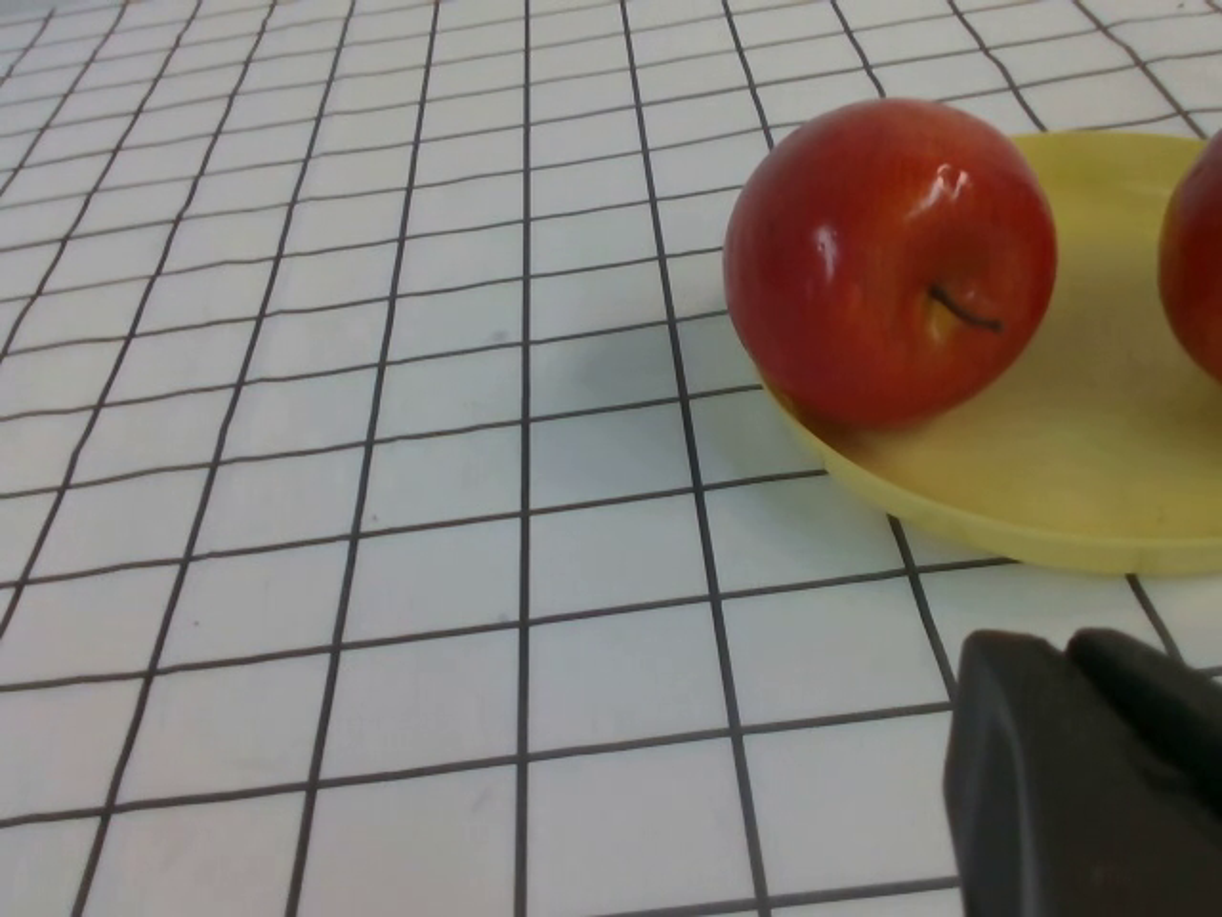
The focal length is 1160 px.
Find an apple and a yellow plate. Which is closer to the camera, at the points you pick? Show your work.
Apple: pixel (888, 258), depth ≈ 26.7 cm
Yellow plate: pixel (1083, 463), depth ≈ 29.9 cm
Comparison: 26.7 < 29.9
Answer: apple
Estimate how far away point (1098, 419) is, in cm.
31.0
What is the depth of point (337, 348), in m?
0.394
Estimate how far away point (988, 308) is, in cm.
27.9
